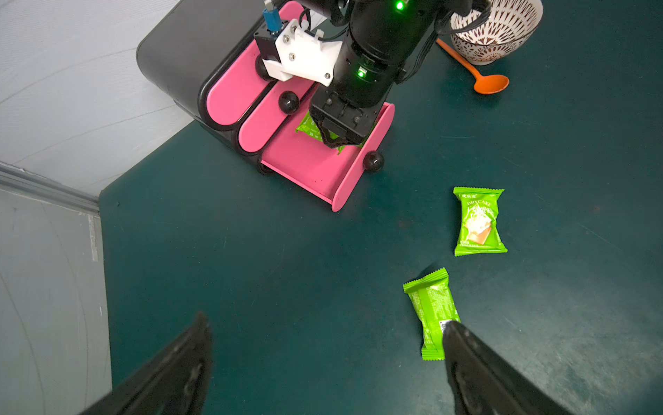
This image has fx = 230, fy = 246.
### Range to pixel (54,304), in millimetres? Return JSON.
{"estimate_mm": 387}

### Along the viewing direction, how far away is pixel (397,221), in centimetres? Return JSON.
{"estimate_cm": 32.7}

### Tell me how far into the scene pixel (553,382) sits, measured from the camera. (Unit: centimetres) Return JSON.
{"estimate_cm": 23.3}

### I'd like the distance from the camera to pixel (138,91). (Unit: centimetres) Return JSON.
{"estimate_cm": 44.6}

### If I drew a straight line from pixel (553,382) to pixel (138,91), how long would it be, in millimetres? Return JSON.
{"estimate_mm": 730}

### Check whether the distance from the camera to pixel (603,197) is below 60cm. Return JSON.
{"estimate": true}

